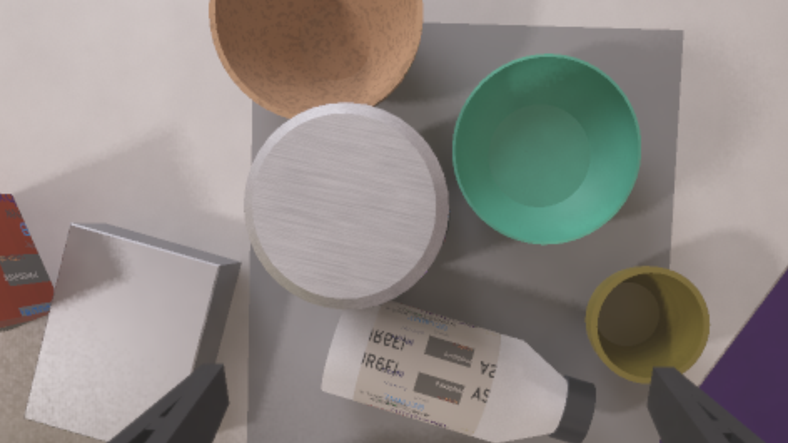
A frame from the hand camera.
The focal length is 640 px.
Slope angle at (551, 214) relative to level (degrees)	40
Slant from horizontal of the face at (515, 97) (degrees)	41
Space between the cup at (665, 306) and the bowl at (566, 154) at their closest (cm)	2
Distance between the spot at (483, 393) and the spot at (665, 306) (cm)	11
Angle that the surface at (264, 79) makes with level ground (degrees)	62
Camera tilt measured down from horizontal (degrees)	85
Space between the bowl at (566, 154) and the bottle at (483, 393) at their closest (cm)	4
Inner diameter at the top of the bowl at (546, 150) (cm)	8
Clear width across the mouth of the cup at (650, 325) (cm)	5
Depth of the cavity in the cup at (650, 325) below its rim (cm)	4
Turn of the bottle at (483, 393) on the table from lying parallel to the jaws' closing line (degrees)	16
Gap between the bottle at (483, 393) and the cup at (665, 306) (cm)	1
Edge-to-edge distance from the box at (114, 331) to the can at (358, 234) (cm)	4
